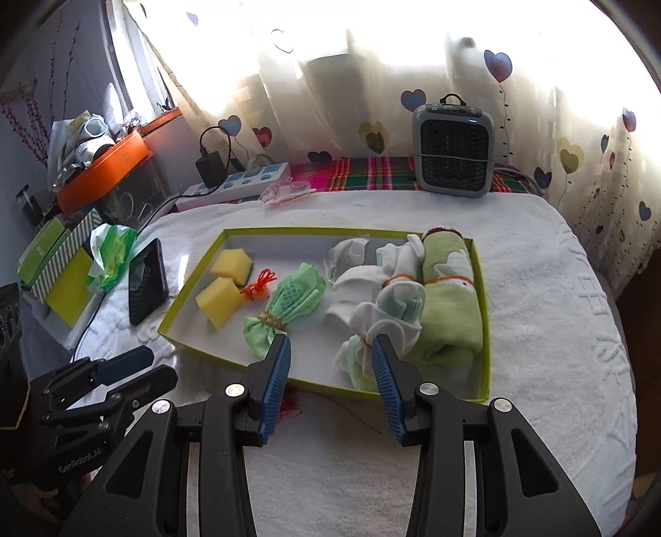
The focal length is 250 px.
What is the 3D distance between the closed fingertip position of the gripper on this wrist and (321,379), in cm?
6.8

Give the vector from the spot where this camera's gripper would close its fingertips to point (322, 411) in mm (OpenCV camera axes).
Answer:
(-6, 63, 40)

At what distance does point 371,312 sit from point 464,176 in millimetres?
264

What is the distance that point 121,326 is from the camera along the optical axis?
26.6 cm

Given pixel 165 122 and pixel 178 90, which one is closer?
pixel 178 90

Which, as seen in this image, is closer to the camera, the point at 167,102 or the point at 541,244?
the point at 541,244

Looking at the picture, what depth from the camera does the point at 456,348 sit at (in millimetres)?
151

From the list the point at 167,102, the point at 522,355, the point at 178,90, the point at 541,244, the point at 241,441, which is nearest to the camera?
the point at 241,441

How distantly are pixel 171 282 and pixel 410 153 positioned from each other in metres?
0.458

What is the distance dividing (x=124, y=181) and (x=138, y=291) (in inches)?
13.76

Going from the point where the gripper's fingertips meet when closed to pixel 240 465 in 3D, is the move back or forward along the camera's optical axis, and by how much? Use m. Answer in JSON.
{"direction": "back", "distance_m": 0.078}

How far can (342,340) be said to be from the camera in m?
0.201

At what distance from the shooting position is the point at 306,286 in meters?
0.215

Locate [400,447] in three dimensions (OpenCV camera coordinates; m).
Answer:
(0.049, 0.117, 0.141)

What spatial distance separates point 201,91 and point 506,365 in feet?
2.030

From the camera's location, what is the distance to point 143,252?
0.347 metres

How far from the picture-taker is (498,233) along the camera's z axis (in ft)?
0.804

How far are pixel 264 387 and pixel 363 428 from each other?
0.113 metres

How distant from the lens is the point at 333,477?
0.442 ft

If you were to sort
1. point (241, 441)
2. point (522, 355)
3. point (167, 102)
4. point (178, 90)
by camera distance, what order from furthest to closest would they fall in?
point (167, 102) → point (178, 90) → point (522, 355) → point (241, 441)

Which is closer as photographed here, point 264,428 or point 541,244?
point 264,428

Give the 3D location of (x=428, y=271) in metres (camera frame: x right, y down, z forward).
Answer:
(0.077, -0.004, 0.186)

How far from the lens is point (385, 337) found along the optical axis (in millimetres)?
114

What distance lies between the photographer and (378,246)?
0.240 metres

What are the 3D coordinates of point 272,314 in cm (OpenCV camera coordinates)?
(-4.7, 3.1, 20.7)

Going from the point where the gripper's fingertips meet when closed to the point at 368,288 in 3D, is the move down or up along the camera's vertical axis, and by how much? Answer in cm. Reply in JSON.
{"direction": "up", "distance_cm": 2.7}

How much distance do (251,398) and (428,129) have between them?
1.123 ft
